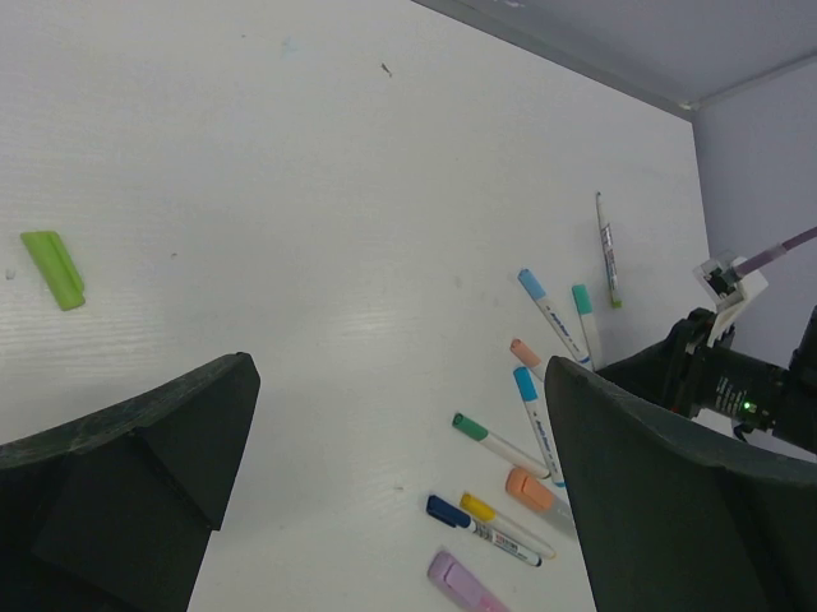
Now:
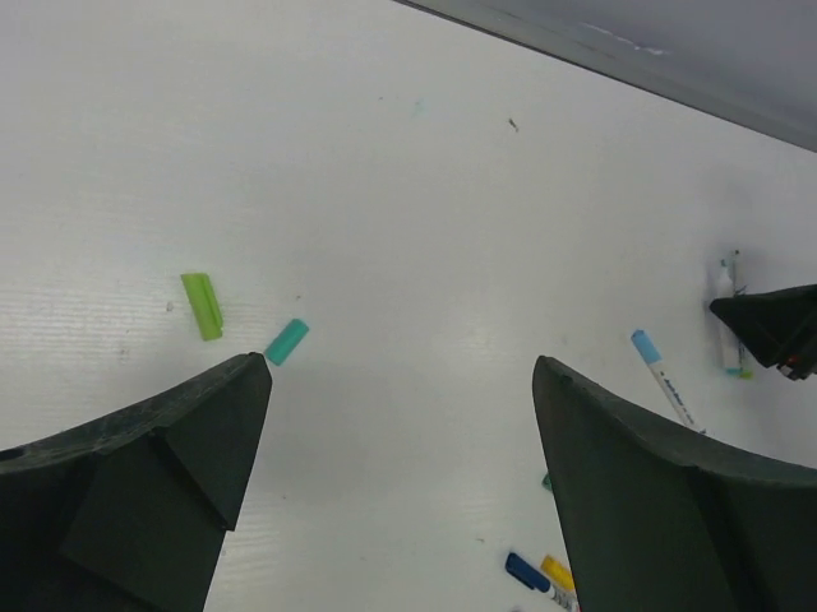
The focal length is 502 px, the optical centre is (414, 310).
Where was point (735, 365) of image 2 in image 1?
[609, 293]
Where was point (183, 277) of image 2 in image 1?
[23, 236]
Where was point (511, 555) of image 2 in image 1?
[431, 497]
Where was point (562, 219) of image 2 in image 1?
[443, 165]
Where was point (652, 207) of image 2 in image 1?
[524, 152]
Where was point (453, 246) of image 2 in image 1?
[339, 194]
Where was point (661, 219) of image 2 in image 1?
[533, 164]
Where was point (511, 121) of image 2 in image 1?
[384, 66]
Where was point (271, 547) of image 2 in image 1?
hidden
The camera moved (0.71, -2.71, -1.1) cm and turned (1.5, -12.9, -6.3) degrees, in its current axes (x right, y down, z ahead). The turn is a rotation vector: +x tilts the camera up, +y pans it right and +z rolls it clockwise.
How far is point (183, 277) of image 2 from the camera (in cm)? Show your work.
Match in image 1: (23, 236)
Lens distortion: small
With the camera's turn undone = (23, 236) rotated by (-1.5, 12.9, 6.3) degrees = (189, 227)
Shift in y = 227 - 277 = -50 px
Pixels from centre = 227 - 310 = -83 px
Depth = (focal length * move down - pixels from centre * move ahead) / shift = (502 * (-2.71) - (-83) * (-1.1)) / (-50) = (-1360.42 - 91.3) / (-50) = -1451.72 / (-50) = 29.0 cm
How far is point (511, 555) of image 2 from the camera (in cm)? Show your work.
Match in image 1: (431, 497)
Lens distortion: small
With the camera's turn undone = (431, 497) rotated by (-1.5, 12.9, 6.3) degrees = (525, 525)
Shift in y = 525 - 555 = -30 px
Pixels from centre = 525 - 310 = 215 px
Depth = (focal length * move down - pixels from centre * move ahead) / shift = (502 * (-2.71) - 215 * (-1.1)) / (-30) = (-1360.42 - (-236.5)) / (-30) = -1123.92 / (-30) = 37.5 cm
